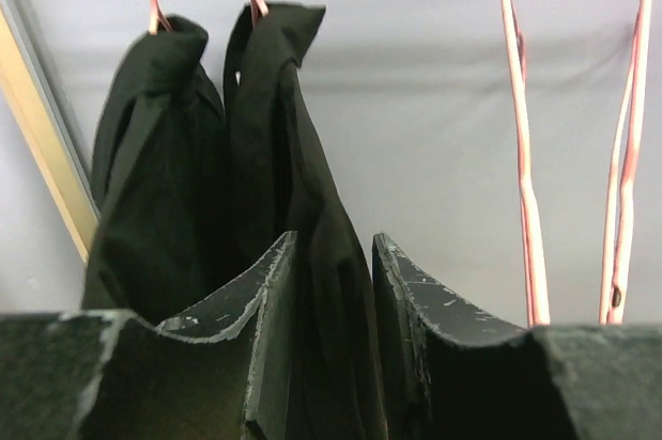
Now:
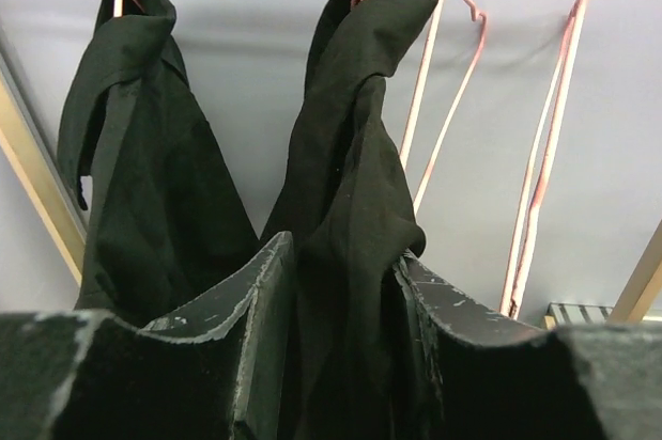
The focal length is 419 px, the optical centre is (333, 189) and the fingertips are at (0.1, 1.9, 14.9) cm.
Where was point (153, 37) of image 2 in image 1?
[183, 55]
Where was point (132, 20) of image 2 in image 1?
[163, 37]
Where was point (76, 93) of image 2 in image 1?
[107, 109]
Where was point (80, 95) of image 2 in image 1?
[112, 110]
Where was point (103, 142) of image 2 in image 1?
[125, 144]
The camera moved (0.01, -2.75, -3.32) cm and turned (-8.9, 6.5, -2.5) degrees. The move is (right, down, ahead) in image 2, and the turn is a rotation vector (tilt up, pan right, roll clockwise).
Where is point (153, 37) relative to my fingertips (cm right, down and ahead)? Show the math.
Match in image 1: (183, 55)
Lens distortion: small
With the camera's turn undone = (183, 55) rotated by (8.9, -6.5, 2.5) degrees = (122, -39)
Parallax in y = -39 − 37 = -76 px
Pixels from centre = -39 − 189 = -228 px
Depth = (focal length × move down − pixels from centre × move ahead) / parallax = (419 × (-2.75) − (-228) × (-3.32)) / (-76) = (-1152.25 − 756.96) / (-76) = -1909.21 / (-76) = 25.1 cm
Right of the camera ≈ -10.9 cm
Down from the camera ≈ -9.2 cm
From the fingertips = (right, down, depth) − fingertips = (-10.9, -9.2, 25.1) − (0.1, 1.9, 14.9) = (-11.0, -11.1, 10.2) cm
Would the fingertips close on that exact spot? no
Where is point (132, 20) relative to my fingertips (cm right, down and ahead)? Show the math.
Match in image 1: (163, 37)
Lens distortion: small
With the camera's turn undone = (163, 37) rotated by (8.9, -6.5, 2.5) degrees = (98, -63)
Parallax in y = -63 − 20 = -83 px
Pixels from centre = -63 − 189 = -252 px
Depth = (focal length × move down − pixels from centre × move ahead) / parallax = (419 × (-2.75) − (-252) × (-3.32)) / (-83) = (-1152.25 − 836.64) / (-83) = -1988.89 / (-83) = 24.0 cm
Right of the camera ≈ -11.7 cm
Down from the camera ≈ -9.8 cm
From the fingertips = (right, down, depth) − fingertips = (-11.7, -9.8, 24.0) − (0.1, 1.9, 14.9) = (-11.8, -11.7, 9.1) cm
Would the fingertips close on that exact spot? no
